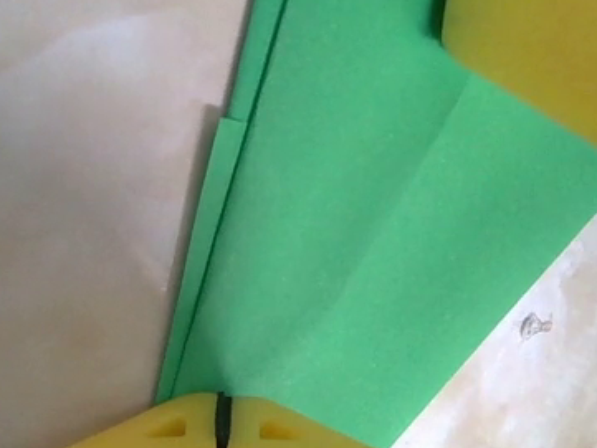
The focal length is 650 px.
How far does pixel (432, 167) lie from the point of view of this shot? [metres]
About 0.112 m.

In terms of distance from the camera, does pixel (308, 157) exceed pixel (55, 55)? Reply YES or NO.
YES.

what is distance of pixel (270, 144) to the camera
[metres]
About 0.087 m.

